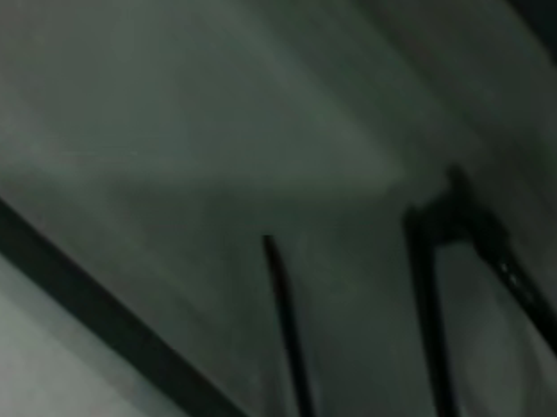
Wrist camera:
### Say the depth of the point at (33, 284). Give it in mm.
164

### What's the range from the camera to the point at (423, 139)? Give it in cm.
20.2

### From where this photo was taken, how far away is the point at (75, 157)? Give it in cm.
16.8

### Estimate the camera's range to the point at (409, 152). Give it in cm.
20.2

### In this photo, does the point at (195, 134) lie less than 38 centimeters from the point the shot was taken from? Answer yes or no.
yes

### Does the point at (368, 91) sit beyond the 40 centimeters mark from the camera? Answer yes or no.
no

